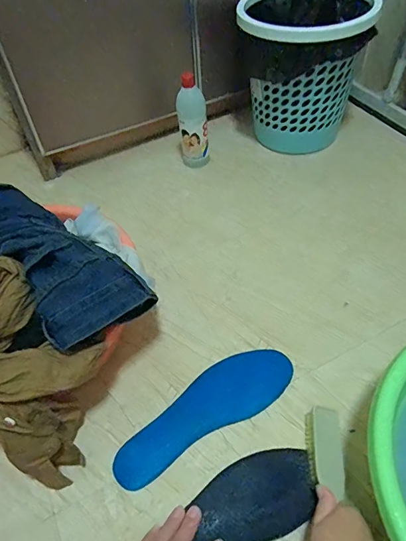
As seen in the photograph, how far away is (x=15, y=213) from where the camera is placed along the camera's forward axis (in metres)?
0.641

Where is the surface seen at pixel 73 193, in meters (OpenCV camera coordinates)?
(-0.283, -0.169, 0.897)

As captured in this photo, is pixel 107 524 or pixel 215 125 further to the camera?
pixel 215 125

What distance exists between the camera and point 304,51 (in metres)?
0.746

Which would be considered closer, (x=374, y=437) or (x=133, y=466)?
(x=374, y=437)

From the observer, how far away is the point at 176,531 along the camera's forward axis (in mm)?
466

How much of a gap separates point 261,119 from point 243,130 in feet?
0.433

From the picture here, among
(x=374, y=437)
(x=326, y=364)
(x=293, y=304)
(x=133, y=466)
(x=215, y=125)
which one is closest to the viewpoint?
(x=374, y=437)

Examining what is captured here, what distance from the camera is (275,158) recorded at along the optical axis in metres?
0.923

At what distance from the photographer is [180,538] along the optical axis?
0.459m

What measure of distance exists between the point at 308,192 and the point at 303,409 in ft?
1.489

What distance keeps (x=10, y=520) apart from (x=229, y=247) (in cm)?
51.9

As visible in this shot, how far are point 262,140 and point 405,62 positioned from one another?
1.120ft

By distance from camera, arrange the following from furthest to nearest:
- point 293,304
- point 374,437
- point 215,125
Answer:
1. point 215,125
2. point 293,304
3. point 374,437

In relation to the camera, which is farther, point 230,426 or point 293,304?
point 293,304

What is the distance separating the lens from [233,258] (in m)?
0.742

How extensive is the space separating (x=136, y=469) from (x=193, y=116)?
2.162 feet

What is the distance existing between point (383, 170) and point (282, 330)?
47.8 cm

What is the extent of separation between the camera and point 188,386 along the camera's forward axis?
1.965 ft

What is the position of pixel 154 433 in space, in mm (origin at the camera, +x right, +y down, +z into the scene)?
(-67, 223, 559)

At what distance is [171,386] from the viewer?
60.2 centimetres

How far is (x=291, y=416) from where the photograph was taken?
1.826 ft

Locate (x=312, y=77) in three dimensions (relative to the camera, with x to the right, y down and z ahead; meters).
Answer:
(0.209, -0.367, 0.779)
